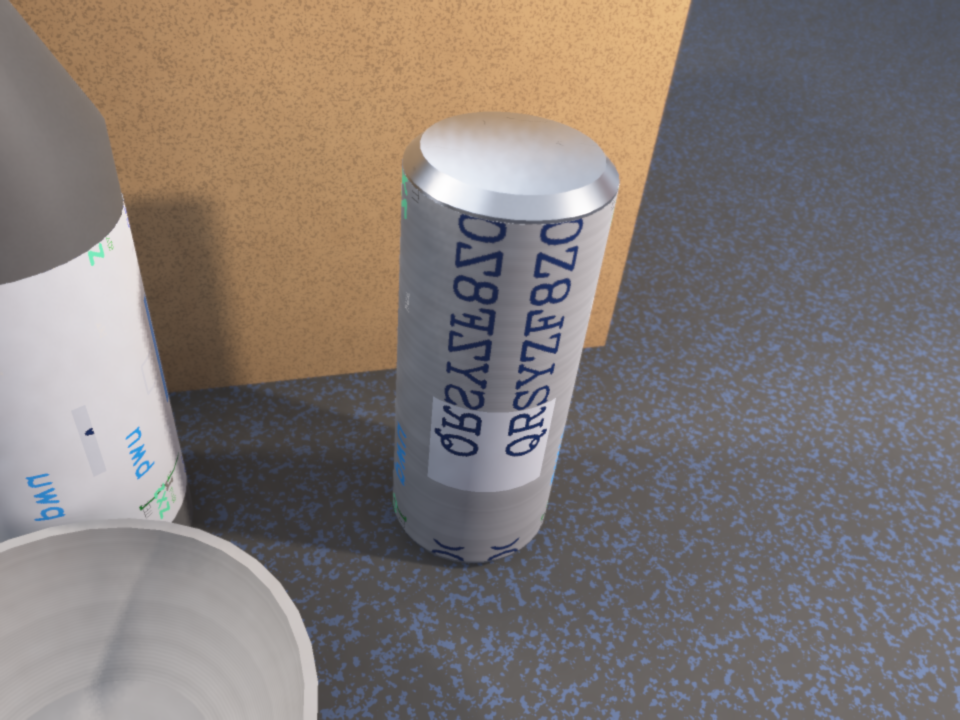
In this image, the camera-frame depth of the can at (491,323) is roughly 19 centimeters.
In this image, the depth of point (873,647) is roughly 24 centimeters.
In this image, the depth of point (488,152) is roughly 18 centimeters.
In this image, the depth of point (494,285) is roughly 18 centimeters.
